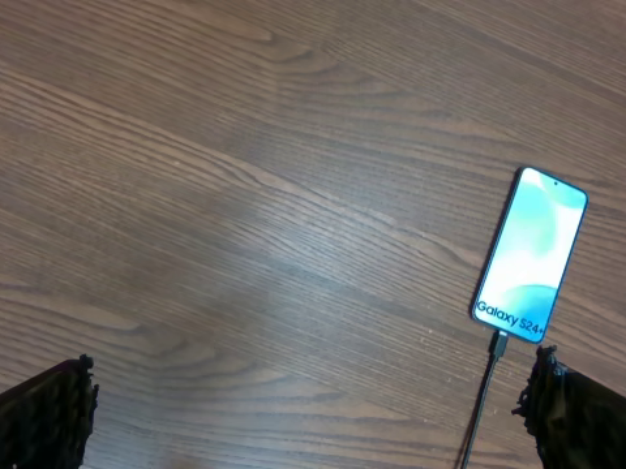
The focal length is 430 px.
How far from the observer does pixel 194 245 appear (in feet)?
1.185

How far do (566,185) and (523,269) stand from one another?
0.094m

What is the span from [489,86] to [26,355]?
18.95 inches

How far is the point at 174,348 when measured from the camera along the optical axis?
352 mm

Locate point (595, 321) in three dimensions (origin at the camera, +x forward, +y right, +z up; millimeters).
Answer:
(423, 277, -85)

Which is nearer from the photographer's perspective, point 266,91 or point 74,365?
point 74,365

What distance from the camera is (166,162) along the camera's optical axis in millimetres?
362

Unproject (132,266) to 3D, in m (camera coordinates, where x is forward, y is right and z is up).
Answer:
(0.351, -0.152, -0.027)

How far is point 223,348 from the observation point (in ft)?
1.180

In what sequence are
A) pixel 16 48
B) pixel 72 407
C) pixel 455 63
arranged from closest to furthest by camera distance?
pixel 72 407, pixel 16 48, pixel 455 63

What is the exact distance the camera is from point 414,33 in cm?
41.2

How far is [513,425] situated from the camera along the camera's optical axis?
40.1 centimetres

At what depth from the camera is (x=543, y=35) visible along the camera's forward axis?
1.431 ft

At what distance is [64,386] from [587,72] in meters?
0.528

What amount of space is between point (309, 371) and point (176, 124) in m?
0.246

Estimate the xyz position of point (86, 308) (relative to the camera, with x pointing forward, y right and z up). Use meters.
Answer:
(0.343, -0.187, -0.061)

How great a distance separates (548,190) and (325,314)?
0.246 metres

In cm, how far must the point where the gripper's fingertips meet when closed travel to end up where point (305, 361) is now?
28.7

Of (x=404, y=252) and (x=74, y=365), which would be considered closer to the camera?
(x=74, y=365)

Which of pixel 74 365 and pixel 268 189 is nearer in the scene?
pixel 74 365

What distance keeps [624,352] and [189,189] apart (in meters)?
0.447

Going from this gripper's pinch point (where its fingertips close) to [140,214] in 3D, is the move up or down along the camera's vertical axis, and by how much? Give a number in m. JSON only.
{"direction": "up", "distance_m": 0.051}

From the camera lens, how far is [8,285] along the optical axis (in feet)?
1.094

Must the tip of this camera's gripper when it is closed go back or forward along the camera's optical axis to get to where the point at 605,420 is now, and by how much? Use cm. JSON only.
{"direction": "back", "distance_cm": 2.3}

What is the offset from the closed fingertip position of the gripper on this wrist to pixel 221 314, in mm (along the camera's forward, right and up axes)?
(266, -75, -35)

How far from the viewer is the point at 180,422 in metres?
0.350

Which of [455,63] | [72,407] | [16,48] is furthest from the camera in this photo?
[455,63]
